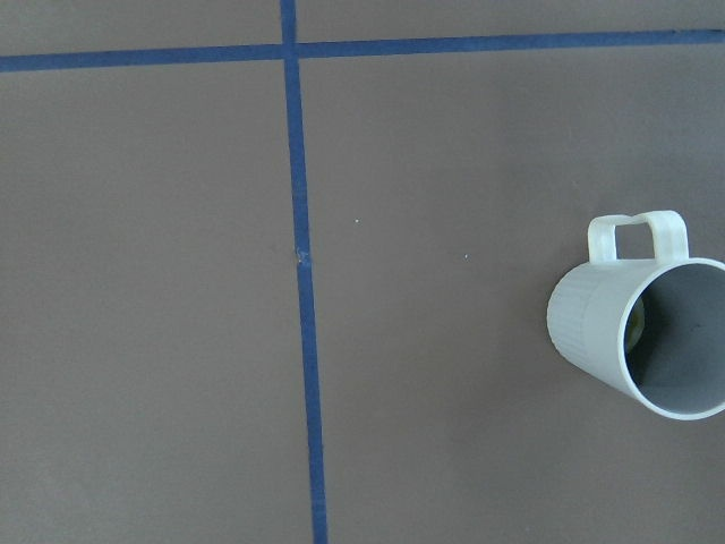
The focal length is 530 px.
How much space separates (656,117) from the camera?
0.36m

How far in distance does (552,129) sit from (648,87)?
7.5 cm

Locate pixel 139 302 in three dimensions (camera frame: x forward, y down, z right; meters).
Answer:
(0.341, 0.017, -0.144)

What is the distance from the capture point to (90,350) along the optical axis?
13.37 inches

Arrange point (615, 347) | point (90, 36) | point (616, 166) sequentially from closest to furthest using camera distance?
point (615, 347)
point (90, 36)
point (616, 166)

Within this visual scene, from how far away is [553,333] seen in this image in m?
0.36

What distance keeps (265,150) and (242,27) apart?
0.259 feet

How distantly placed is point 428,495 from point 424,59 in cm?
29.5

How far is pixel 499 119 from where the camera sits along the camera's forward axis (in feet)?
1.16

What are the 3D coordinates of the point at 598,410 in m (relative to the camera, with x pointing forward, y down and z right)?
(0.369, 0.095, 0.165)

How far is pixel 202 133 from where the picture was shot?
33.9 cm

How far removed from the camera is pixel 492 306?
0.36m

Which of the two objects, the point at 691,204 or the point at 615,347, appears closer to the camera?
the point at 615,347

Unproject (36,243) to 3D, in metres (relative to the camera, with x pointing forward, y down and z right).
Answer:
(0.334, -0.020, -0.207)

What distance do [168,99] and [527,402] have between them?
0.31 meters

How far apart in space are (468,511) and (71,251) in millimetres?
316

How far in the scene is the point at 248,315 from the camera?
0.35m

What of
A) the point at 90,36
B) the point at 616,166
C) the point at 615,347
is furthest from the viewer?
the point at 616,166

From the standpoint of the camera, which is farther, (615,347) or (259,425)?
(259,425)

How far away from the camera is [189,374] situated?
0.34 meters

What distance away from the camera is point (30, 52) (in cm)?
32.9

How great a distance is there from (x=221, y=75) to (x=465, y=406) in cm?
27.2

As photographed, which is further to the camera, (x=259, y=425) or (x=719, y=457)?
(x=719, y=457)
